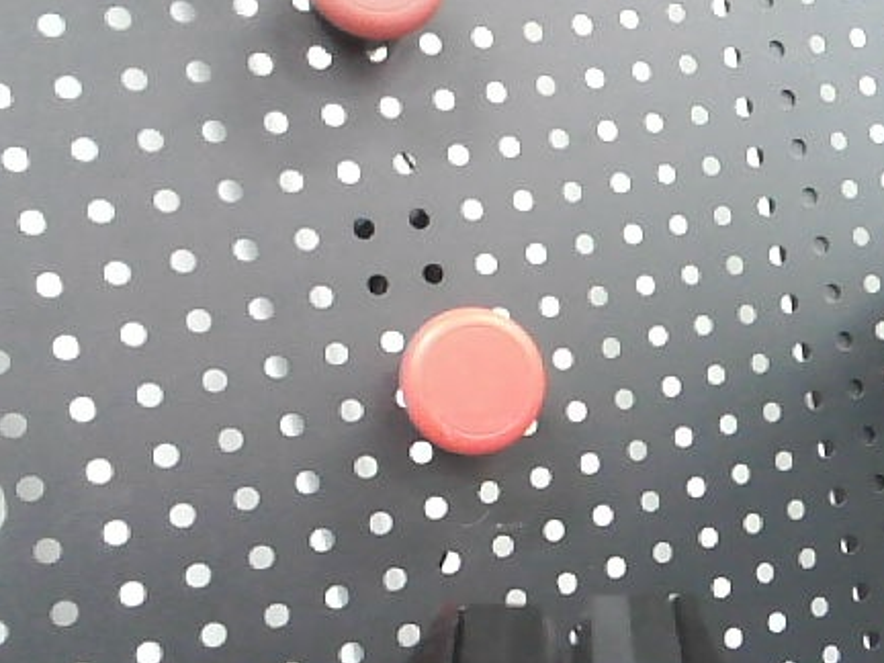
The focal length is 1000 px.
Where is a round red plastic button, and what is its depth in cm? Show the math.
Position in the image: (471, 365)
Edge pixels: (473, 307), (473, 453)
Apparent size = 453 − 307 = 146 px
Real size ≈ 3.8 cm
Depth = focal length × real size ÷ apparent size = 1000 × 3.8 ÷ 146 = 26.0 cm
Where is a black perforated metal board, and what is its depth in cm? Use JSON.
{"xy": [207, 205], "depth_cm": 26.6}
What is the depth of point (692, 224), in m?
0.311
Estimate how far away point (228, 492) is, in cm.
26.5
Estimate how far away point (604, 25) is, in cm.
30.4
